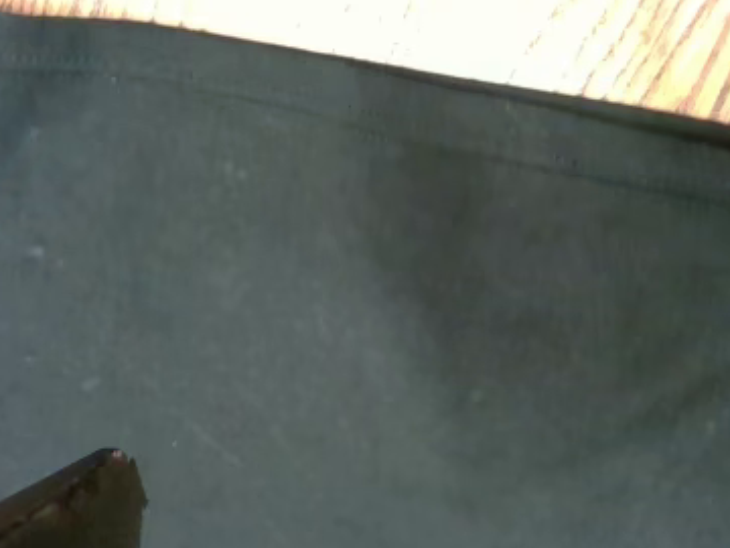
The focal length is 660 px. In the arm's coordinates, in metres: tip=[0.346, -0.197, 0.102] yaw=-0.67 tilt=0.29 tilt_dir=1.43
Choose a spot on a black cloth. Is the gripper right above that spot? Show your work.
Black cloth: pixel (449, 317)
Where the gripper would land: (502, 296)
Error right in the picture ≈ -0.017 m
Error up in the picture ≈ -0.008 m
Picture right, in the arm's axes = (cos(yaw), sin(yaw)) = (cos(-0.67), sin(-0.67)) = (0.784, -0.621)
Picture up, in the arm's axes = (-sin(yaw), cos(yaw)) = (0.621, 0.784)
Move = error right × picture right + error up × picture up = -0.017 × (0.784, -0.621) + (-0.008) × (0.621, 0.784) = (-0.018, 0.004) m
Goal = tip + move = (0.346, -0.197) + (-0.018, 0.004) = (0.328, -0.193) m
Distance to move = √((-0.018)² + 0.004²) = 0.018 m
Lined up (within 0.02 m)? 0.018 < 0.02, so yes
